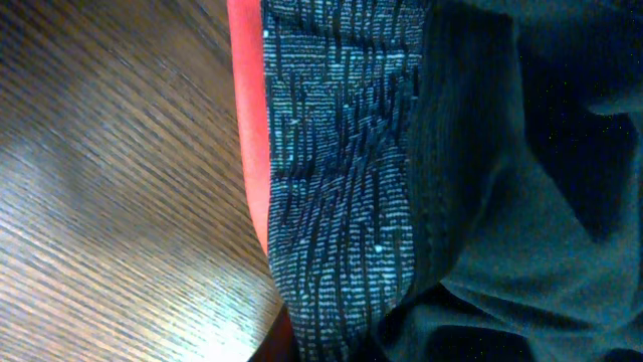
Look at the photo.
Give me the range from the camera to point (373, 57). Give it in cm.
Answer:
7.6 centimetres
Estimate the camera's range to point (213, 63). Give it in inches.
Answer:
3.0 inches
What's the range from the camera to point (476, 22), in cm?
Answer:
8.2 centimetres
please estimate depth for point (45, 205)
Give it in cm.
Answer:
7.6 centimetres
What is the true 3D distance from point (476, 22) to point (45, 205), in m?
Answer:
0.114 metres
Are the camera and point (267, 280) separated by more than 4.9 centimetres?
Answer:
yes
